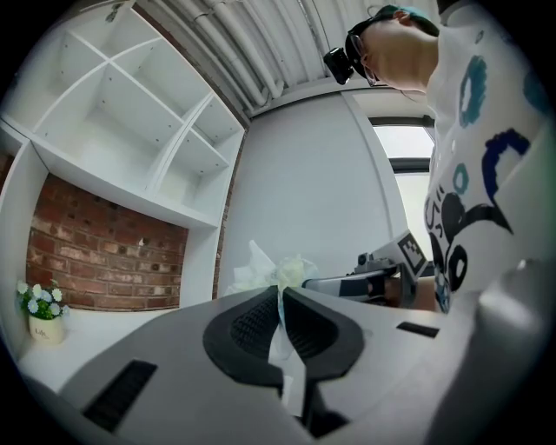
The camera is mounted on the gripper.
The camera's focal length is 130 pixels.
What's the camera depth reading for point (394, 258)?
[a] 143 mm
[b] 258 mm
a

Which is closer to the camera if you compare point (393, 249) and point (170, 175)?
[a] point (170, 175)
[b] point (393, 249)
b

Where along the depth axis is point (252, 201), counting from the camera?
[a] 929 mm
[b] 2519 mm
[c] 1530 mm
a

